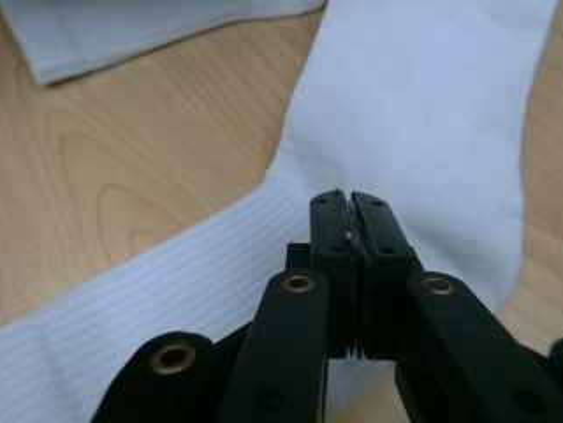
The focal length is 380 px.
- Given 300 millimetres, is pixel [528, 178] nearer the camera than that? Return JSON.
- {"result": true}
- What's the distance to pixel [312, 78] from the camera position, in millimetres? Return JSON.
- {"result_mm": 145}
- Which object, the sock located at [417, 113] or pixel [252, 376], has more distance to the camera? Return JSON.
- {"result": "sock located at [417, 113]"}
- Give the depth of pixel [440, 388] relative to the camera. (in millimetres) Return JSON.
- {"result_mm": 61}
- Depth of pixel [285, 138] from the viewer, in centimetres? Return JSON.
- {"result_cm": 14.0}
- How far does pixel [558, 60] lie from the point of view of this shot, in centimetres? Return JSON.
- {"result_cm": 17.1}
